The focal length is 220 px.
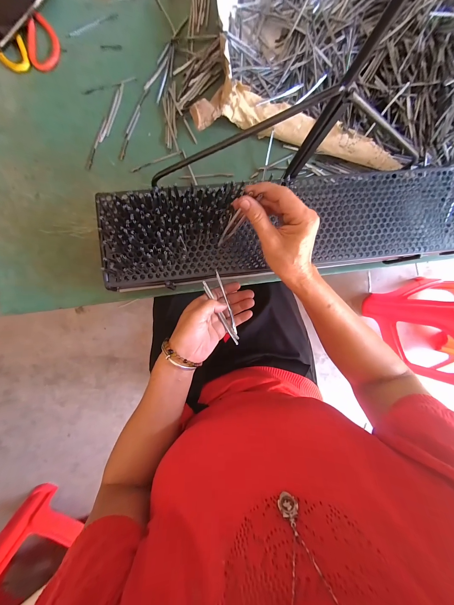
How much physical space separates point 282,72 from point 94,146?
0.380 metres

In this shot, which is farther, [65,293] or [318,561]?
[65,293]

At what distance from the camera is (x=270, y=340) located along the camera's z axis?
471mm

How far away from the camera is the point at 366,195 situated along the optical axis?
442 mm

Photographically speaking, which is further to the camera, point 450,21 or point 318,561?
point 450,21

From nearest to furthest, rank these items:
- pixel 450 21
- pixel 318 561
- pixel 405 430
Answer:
1. pixel 318 561
2. pixel 405 430
3. pixel 450 21

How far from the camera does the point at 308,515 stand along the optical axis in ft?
0.607

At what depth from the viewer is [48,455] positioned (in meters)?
1.033

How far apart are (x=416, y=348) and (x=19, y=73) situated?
1718 mm

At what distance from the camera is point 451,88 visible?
0.368m

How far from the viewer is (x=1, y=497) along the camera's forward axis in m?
1.048

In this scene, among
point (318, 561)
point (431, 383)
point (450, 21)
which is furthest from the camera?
point (431, 383)

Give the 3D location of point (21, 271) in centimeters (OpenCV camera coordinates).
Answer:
(-37.5, -5.6, 39.6)

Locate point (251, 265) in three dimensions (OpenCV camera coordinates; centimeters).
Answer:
(3.9, -5.8, 34.0)

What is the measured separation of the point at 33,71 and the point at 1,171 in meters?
0.190

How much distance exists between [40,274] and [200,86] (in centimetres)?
46.2

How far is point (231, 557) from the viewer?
168mm

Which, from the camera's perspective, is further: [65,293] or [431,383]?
[431,383]

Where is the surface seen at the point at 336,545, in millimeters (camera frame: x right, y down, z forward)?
(82, 184, 164)

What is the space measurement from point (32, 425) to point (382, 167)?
157.3 cm

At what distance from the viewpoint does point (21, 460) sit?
1.026 metres

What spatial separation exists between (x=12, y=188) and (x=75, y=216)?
112 millimetres

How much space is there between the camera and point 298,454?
9.22 inches
